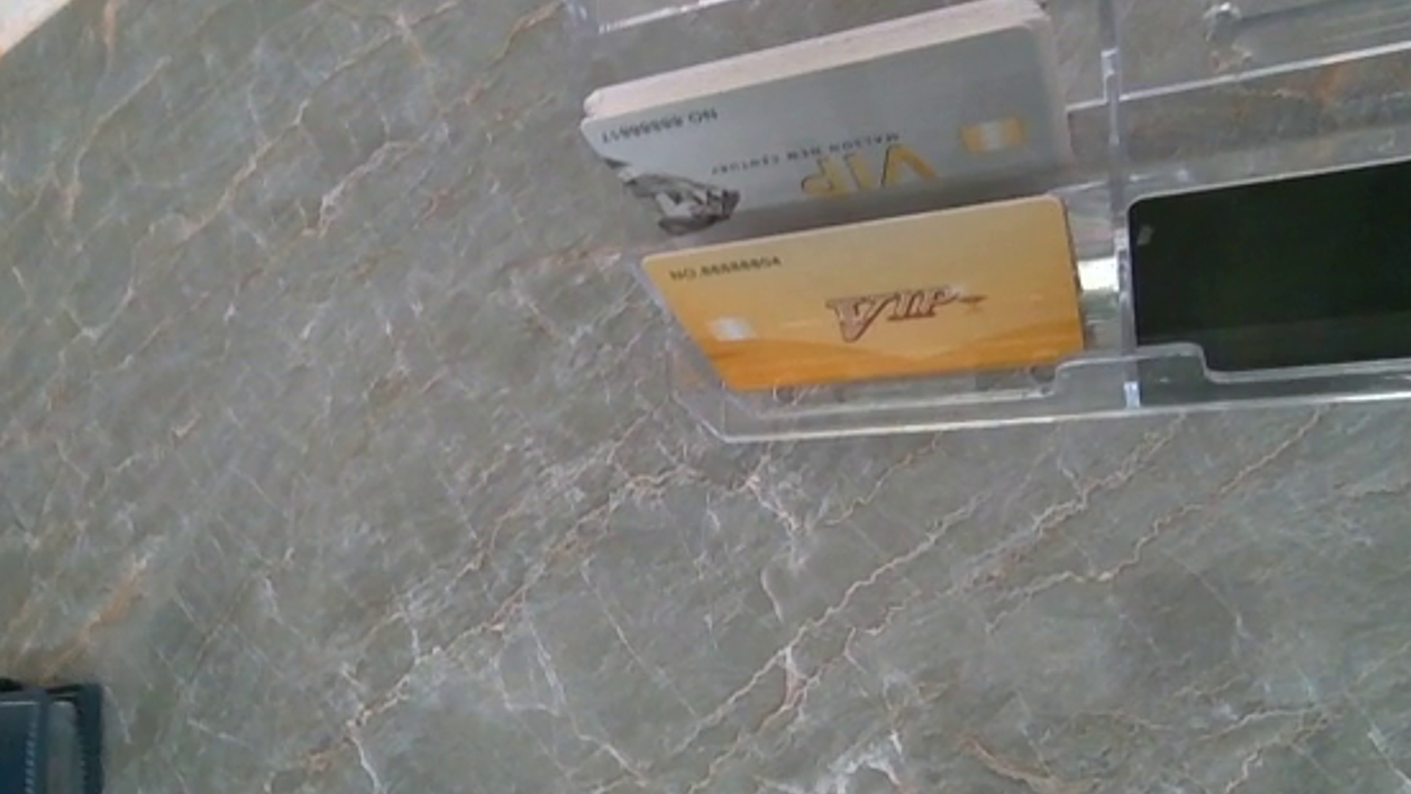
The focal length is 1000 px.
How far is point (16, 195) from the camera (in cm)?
40.1
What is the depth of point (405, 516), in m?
0.30
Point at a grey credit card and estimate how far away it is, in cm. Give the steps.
Location: (841, 106)
Endpoints: (621, 181), (1058, 82)
Apparent span = √((1058 − 621)² + (181 − 82)²) = 448 px
True span ≈ 8.7 cm
Distance from the camera = focal length × true span / apparent span = 1000 × 8.7 / 448 = 19.4 cm
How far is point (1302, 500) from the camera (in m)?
0.20
